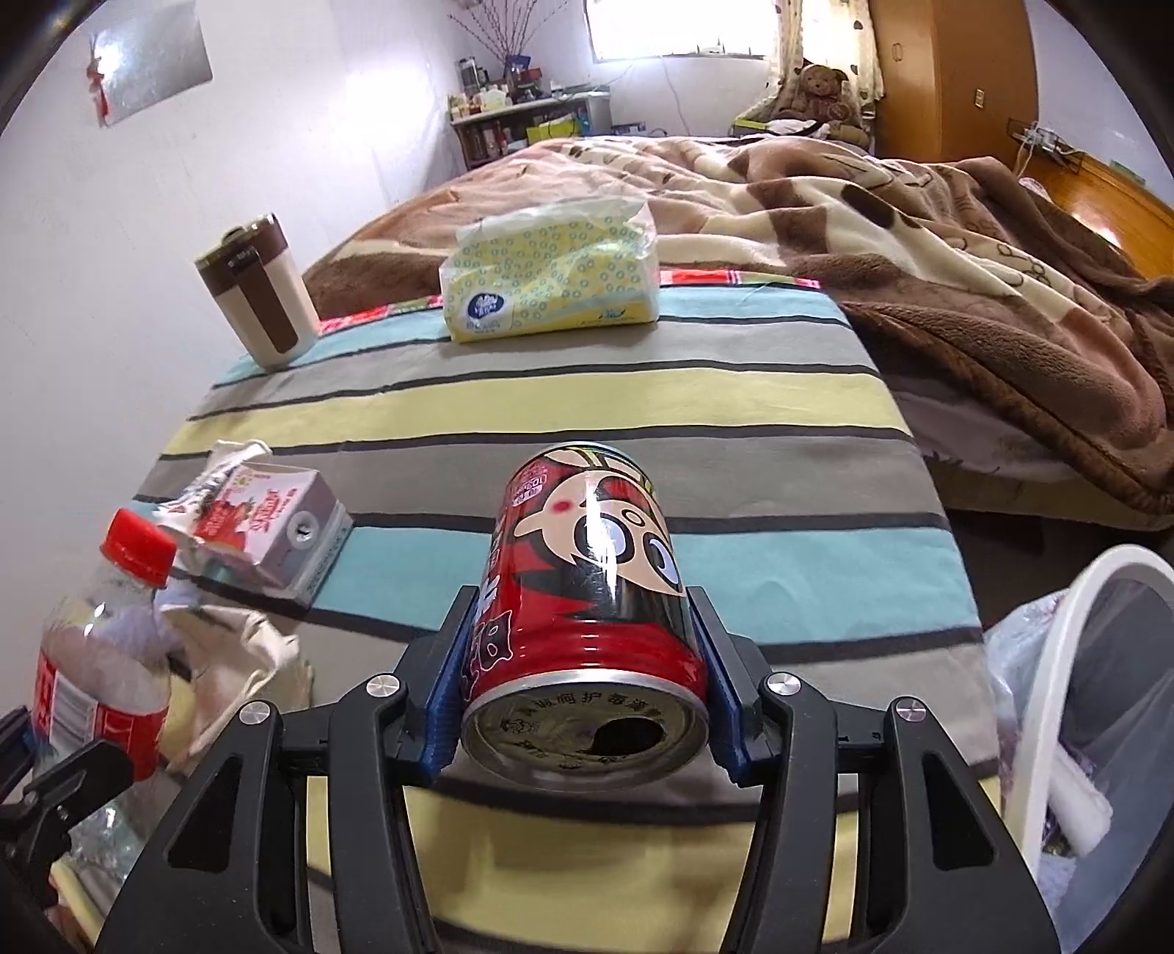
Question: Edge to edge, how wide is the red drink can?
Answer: 4.4 cm

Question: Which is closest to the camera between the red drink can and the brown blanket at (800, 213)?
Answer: The red drink can

